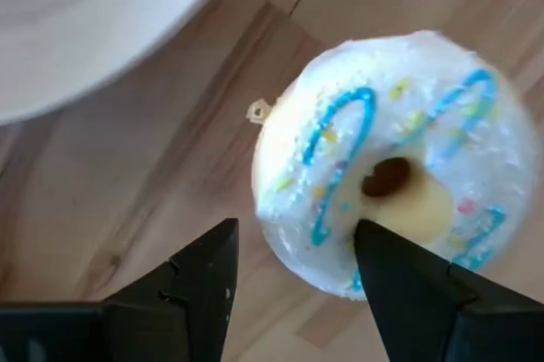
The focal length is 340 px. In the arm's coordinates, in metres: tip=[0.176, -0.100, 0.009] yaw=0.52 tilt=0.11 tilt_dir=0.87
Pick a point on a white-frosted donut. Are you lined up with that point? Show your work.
White-frosted donut: pixel (400, 159)
Spot straight below the gripper: (303, 238)
Error right in the image ≈ 0.028 m
Error up in the image ≈ 0.027 m
Image right, in the arm's axes = (cos(yaw), sin(yaw)) = (cos(0.52), sin(0.52)) = (0.868, 0.497)
Image up, in the arm's axes = (-sin(yaw), cos(yaw)) = (-0.497, 0.868)
Move = error right × image right + error up × image up = 0.028 × (0.868, 0.497) + 0.027 × (-0.497, 0.868) = (0.011, 0.037) m
Target = tip + move = (0.176, -0.100) + (0.011, 0.037) = (0.187, -0.063) m
Distance to move = √(0.011² + 0.037²) = 0.039 m
Lined up (within 0.02 m)? 0.039 ≥ 0.02, so no
